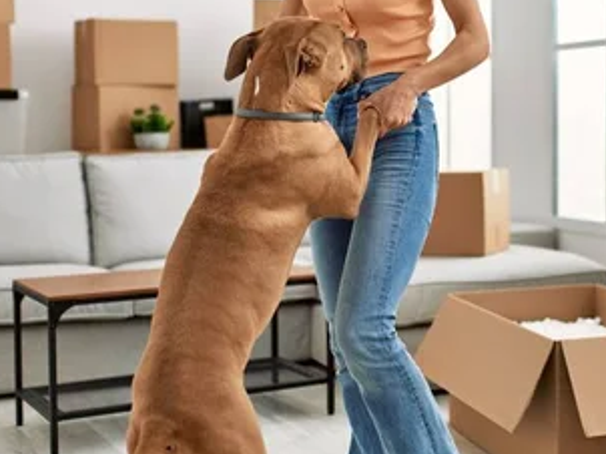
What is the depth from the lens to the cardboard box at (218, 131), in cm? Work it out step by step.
Opposite edges: (214, 115), (214, 149)
True span parallel to the image plane ≈ 15.5 cm
Span in the image = 149 − 115 = 34 px
Focal length ≈ 1180 px
Depth = focal length × true span ÷ span in the image = 1180 × 15.5 ÷ 34 = 537.9 cm
